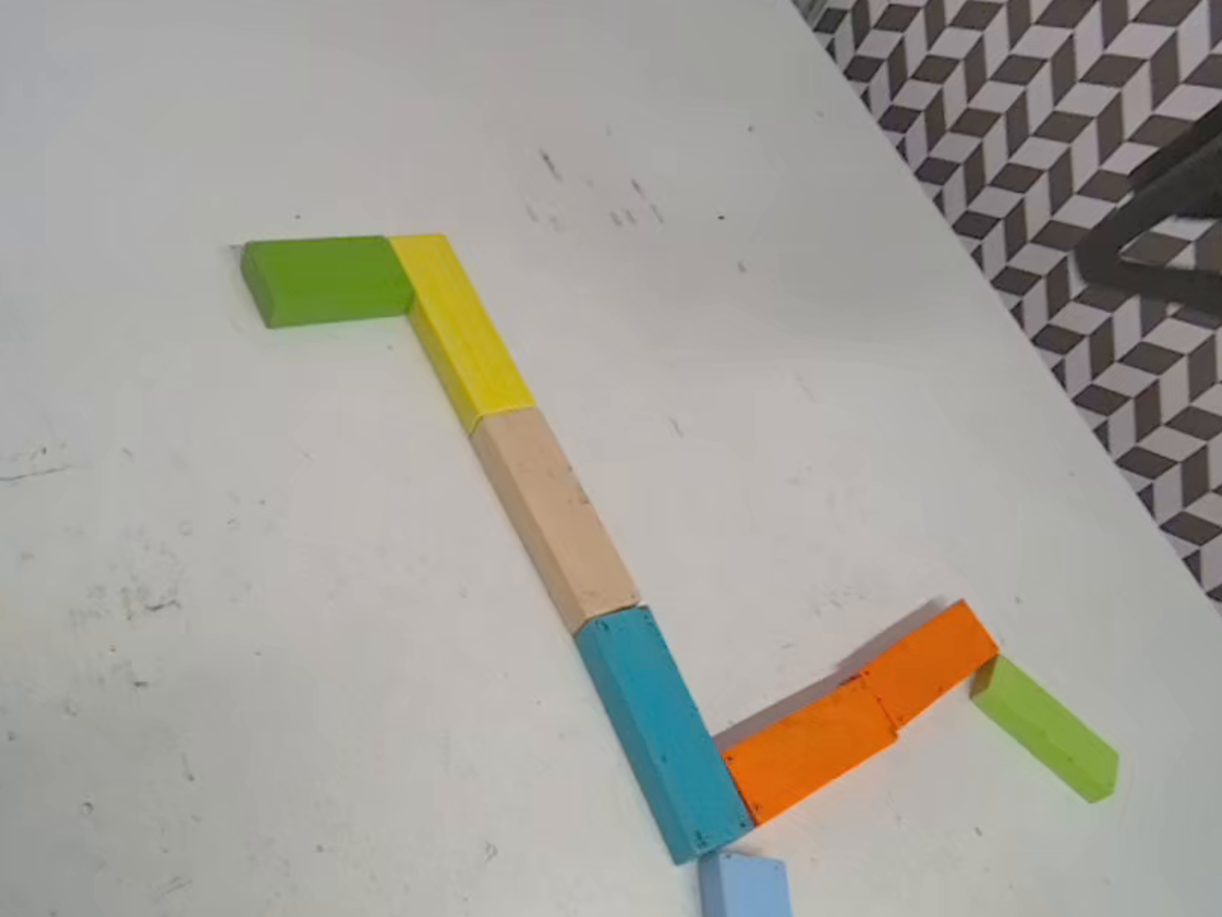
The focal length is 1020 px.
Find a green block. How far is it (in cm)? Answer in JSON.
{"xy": [318, 280], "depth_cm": 40.6}
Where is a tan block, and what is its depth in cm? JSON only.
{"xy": [560, 527], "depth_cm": 40.2}
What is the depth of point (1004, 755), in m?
0.47
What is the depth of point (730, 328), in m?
0.54
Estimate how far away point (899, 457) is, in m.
0.55
